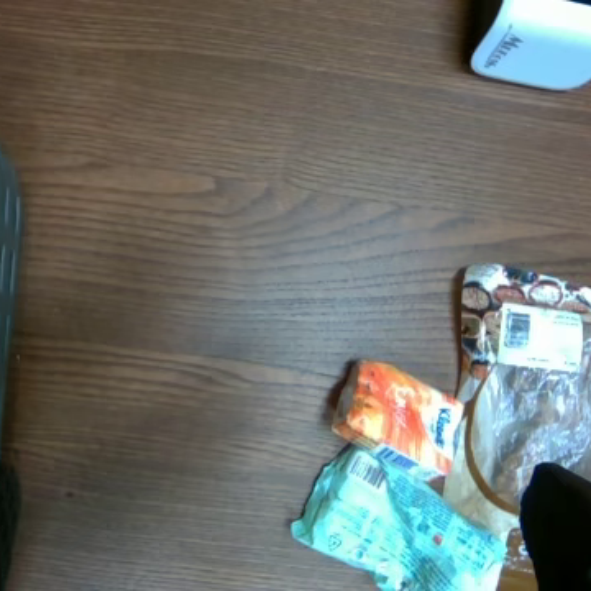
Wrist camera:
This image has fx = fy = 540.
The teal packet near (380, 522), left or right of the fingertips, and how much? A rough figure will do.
Maybe 7 cm right.

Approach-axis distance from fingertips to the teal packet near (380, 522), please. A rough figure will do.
Roughly 17 cm.

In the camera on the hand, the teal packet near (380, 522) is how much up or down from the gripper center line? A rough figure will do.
Target offset 21 cm down.

